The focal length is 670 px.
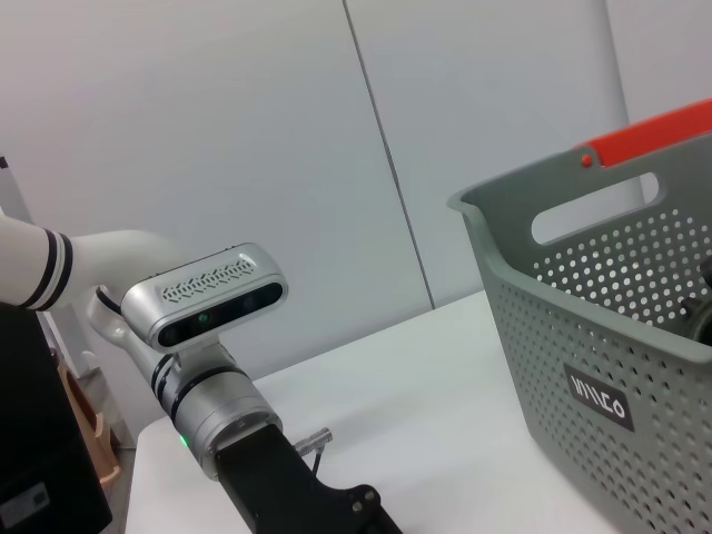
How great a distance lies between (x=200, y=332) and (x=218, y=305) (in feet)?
0.069

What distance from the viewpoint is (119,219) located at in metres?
0.763

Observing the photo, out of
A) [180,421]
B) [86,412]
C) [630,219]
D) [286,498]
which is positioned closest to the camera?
[286,498]

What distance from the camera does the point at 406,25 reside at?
0.788 metres

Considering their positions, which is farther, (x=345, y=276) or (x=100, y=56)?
(x=345, y=276)

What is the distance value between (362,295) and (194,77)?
32.1 centimetres

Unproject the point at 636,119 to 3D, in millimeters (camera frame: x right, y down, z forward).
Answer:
(342, -188, 849)

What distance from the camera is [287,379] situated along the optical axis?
0.788 m

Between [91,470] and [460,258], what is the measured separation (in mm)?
517

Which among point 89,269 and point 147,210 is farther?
point 147,210

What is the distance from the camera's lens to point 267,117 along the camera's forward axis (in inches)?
30.56

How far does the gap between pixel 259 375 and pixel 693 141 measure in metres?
0.540

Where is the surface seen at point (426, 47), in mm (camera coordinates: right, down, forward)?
(75, -264, 799)

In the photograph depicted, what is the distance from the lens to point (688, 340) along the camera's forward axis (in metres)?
0.267

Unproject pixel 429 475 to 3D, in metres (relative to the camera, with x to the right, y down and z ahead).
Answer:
(0.052, 0.158, 0.520)

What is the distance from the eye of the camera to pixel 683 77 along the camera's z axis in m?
0.760

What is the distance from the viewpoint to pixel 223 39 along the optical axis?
748 mm

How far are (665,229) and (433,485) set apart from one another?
0.272m

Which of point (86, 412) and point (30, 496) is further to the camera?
point (86, 412)

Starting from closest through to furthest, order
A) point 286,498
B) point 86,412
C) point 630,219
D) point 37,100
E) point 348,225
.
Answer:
point 286,498
point 630,219
point 37,100
point 348,225
point 86,412

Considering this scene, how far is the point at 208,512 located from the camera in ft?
1.871

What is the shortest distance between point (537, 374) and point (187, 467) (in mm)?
385

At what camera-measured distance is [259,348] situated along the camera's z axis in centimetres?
82.6
